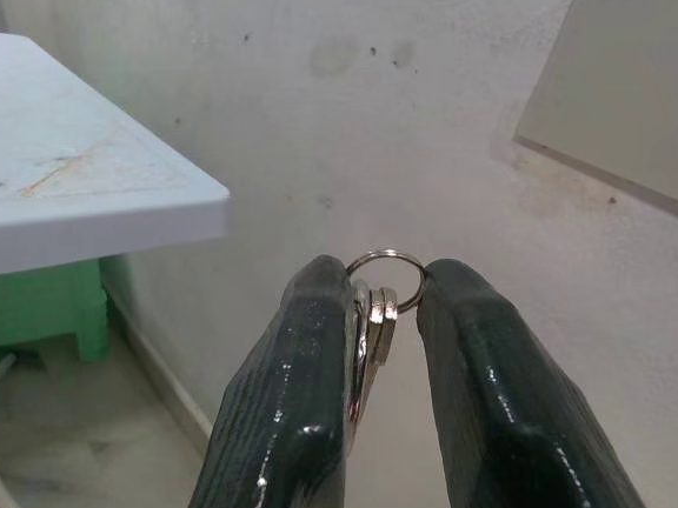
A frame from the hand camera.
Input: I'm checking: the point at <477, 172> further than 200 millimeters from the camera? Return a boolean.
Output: True
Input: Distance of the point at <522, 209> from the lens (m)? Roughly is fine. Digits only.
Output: 0.39
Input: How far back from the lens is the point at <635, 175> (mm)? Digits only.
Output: 326
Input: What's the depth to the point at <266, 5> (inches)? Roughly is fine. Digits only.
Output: 23
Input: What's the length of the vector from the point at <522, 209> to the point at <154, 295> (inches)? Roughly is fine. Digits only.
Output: 33
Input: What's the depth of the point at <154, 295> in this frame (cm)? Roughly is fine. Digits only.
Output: 101
